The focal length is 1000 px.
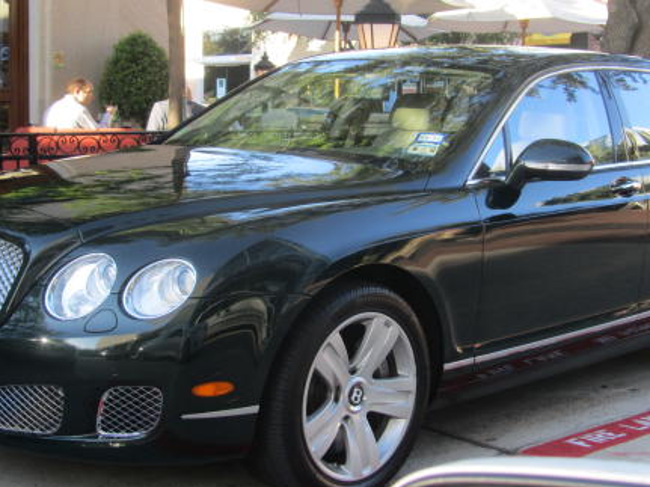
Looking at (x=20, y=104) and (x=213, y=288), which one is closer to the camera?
(x=213, y=288)

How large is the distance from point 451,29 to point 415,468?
1283 centimetres

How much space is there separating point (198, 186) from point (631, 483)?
8.93ft

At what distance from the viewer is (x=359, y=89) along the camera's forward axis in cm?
462

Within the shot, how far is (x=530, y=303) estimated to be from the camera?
419 centimetres

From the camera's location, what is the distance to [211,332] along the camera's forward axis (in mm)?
3189

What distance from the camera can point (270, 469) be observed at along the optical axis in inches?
135

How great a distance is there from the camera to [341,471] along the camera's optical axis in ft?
11.8

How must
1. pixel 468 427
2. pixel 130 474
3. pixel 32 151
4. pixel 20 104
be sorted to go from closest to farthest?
1. pixel 130 474
2. pixel 468 427
3. pixel 32 151
4. pixel 20 104

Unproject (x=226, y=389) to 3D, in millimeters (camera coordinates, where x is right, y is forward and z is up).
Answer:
(-314, 3235, -468)

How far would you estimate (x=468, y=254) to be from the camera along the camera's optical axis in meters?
3.90

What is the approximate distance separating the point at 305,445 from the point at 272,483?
0.21m

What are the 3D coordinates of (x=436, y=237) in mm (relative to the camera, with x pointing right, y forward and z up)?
(423, 3796, 23)

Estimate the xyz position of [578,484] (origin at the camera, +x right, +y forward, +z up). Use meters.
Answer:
(0.32, 1.27, -0.30)

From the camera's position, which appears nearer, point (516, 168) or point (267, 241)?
point (267, 241)

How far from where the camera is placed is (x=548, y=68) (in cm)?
459

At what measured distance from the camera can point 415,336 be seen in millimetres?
3747

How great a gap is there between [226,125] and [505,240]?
1.62 metres

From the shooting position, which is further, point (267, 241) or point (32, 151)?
point (32, 151)

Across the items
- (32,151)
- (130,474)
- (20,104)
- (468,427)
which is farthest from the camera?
(20,104)

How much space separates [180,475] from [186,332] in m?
0.91

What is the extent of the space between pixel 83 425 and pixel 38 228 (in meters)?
0.69

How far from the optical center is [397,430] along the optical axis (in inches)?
147
